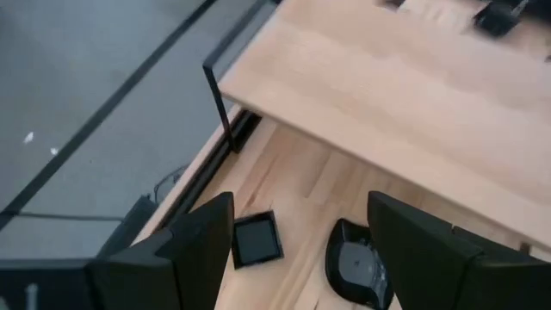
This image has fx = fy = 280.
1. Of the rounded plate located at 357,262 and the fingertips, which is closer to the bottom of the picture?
The rounded plate located at 357,262.
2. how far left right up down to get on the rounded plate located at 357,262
Right: 0.084 meters, down: 0.174 meters.
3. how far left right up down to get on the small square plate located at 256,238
Left: 0.039 meters, down: 0.169 meters.
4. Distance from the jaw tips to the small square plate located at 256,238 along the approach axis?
0.210 meters.
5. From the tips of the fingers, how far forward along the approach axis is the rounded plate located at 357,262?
0.172 meters.
